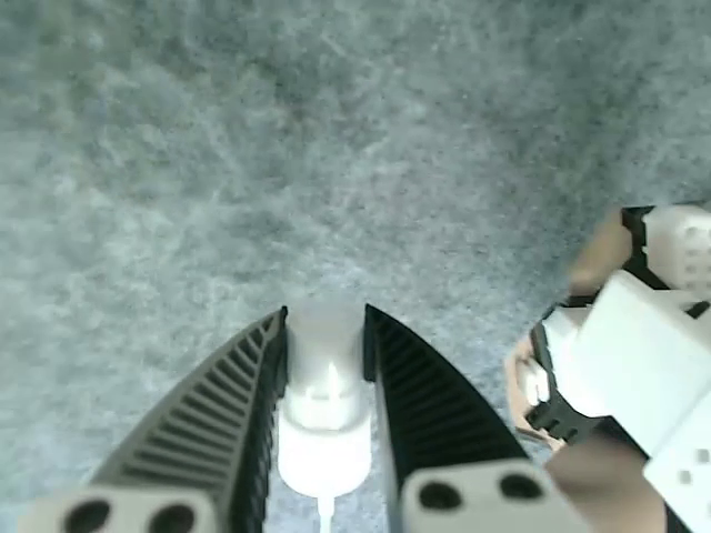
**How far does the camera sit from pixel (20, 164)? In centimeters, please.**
13.2 centimeters.

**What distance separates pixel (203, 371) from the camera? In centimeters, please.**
10.8 centimeters.

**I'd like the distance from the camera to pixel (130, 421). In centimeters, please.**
17.9 centimeters.

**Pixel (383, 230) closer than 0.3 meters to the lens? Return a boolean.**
True

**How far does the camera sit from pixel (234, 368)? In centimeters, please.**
11.0 centimeters.

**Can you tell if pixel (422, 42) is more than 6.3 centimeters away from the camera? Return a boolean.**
True

